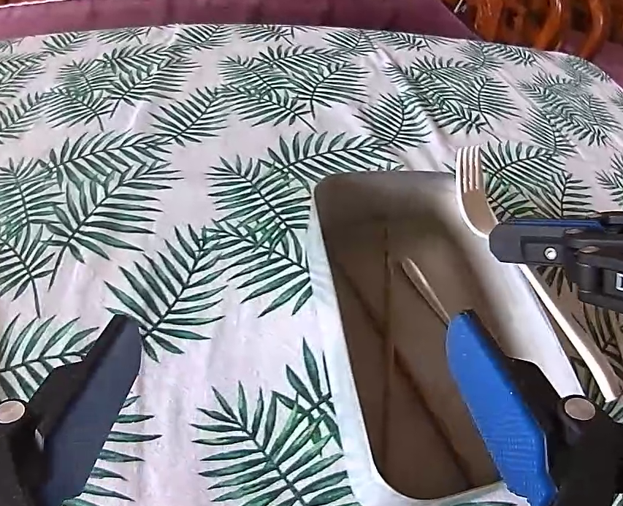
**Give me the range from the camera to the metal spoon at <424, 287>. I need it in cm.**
30.6 cm

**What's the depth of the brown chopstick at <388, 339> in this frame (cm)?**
27.8 cm

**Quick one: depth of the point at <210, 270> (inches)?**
11.8 in

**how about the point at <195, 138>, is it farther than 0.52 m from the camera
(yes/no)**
no

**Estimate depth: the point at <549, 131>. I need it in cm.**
48.4 cm

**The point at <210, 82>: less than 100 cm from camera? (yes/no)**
yes

